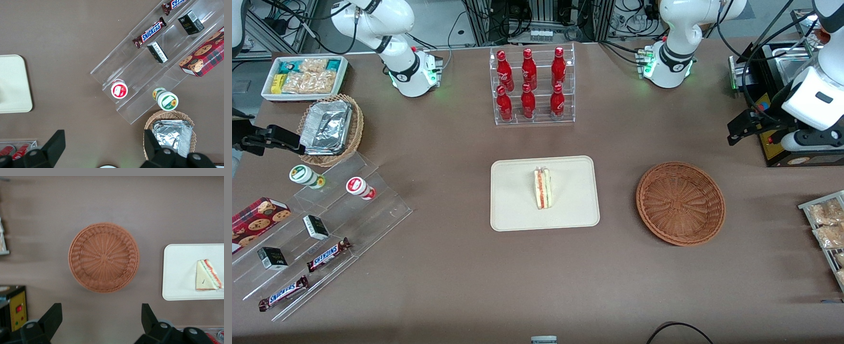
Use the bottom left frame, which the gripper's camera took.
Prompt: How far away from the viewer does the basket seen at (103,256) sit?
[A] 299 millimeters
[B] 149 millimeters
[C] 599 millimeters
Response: [C]

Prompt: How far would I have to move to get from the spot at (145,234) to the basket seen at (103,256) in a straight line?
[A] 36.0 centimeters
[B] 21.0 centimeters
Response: [B]

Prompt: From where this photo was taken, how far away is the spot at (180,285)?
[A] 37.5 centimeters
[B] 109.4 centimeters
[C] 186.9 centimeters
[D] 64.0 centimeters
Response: [D]

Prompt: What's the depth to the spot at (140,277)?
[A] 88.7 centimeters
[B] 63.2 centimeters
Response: [B]

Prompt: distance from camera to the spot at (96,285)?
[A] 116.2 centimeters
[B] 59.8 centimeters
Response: [B]

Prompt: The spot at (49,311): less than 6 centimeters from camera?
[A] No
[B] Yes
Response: [A]

